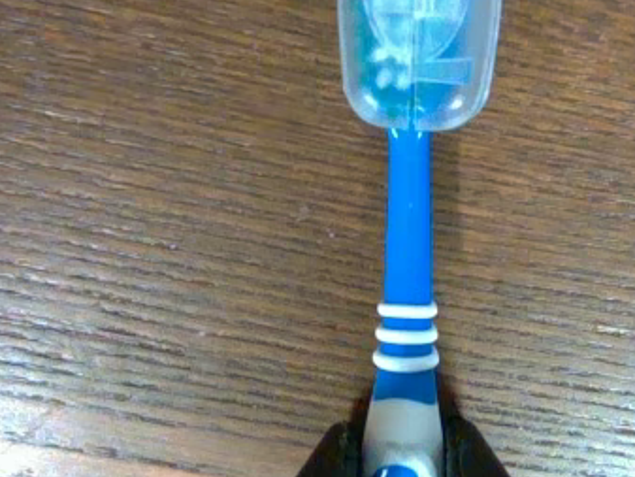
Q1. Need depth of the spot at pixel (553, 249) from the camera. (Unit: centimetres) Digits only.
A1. 8.9

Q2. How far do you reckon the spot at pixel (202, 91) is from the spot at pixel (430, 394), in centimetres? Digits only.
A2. 5.5

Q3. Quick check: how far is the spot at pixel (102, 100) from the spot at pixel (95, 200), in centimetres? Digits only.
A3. 1.5

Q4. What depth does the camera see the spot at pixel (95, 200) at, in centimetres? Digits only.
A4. 9.8

